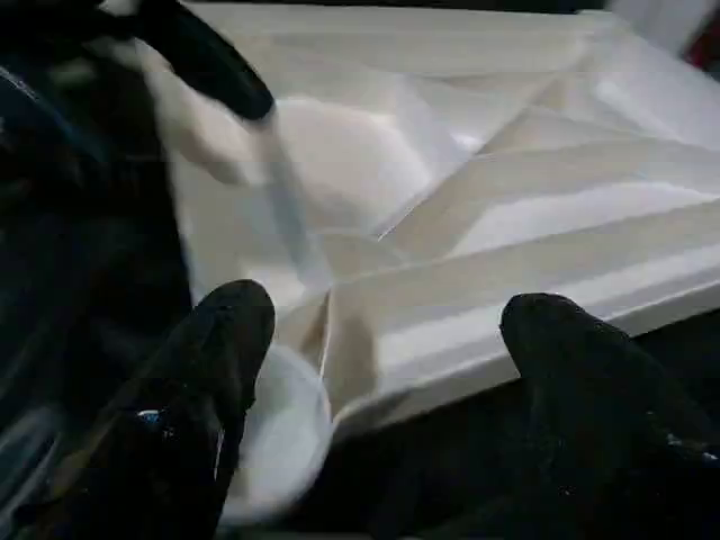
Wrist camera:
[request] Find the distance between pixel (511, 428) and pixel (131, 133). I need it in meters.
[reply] about 0.232 m
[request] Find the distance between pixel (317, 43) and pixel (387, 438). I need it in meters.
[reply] about 0.270 m
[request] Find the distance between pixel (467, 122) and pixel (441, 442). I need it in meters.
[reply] about 0.211 m
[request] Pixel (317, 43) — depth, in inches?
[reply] about 12.1 in
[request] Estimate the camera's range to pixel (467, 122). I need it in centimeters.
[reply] about 28.9 cm
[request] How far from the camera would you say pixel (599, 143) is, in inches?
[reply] about 11.6 in
